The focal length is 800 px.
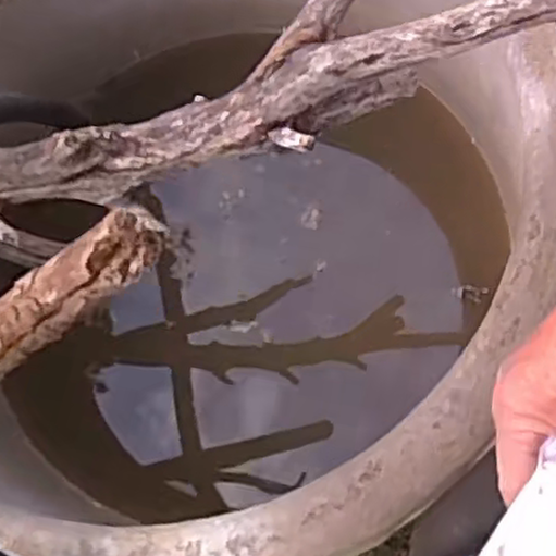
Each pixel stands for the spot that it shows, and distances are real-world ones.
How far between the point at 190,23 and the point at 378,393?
83.7 cm

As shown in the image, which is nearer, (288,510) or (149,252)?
(149,252)

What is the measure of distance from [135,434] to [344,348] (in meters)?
0.425

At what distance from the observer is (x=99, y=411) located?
60.01 inches

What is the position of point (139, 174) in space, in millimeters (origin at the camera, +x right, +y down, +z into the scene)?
(-110, -85, 659)

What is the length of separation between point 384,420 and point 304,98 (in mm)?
1187

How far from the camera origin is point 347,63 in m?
0.563

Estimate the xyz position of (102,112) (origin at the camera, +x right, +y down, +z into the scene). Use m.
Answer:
(-0.263, -0.254, 1.233)

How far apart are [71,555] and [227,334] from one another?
0.969 meters

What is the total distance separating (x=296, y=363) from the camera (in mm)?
1582

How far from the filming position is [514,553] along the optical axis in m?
0.419

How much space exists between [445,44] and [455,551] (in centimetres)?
92.2

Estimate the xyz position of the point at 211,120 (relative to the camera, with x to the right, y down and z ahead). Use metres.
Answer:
(-0.050, -0.124, 0.621)

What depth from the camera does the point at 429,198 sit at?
1.458 meters

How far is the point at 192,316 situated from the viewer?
5.525 feet

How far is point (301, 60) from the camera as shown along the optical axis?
0.570 meters

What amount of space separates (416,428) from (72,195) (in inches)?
13.63

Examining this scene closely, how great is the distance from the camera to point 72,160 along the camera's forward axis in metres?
0.646

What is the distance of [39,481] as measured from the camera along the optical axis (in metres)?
1.055
